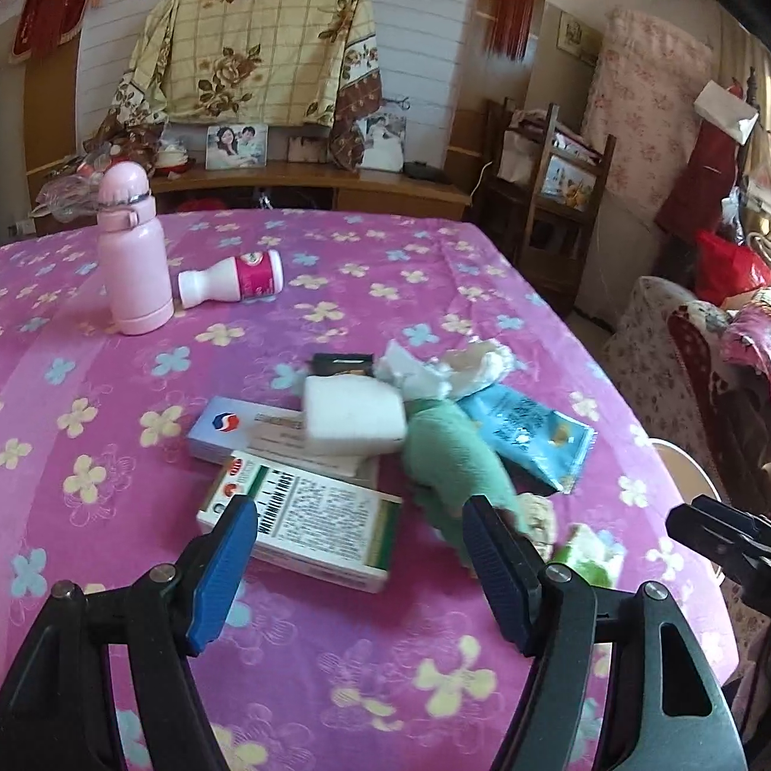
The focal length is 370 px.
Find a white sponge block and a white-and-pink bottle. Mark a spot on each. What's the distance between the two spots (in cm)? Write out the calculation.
White sponge block: pixel (352, 413), depth ≈ 20.4 cm
White-and-pink bottle: pixel (254, 274), depth ≈ 34.2 cm
Difference across the image ≈ 17.2 cm
Depth difference = 34.2 - 20.4 = 13.8 cm
Total distance = √(difference across the image² + depth difference²) = √(17.2² + 13.8²) = 22.1 cm
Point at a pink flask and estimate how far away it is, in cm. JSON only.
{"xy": [131, 250], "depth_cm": 25.3}
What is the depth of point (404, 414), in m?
0.21
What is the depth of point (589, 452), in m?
0.28
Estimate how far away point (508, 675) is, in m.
0.15
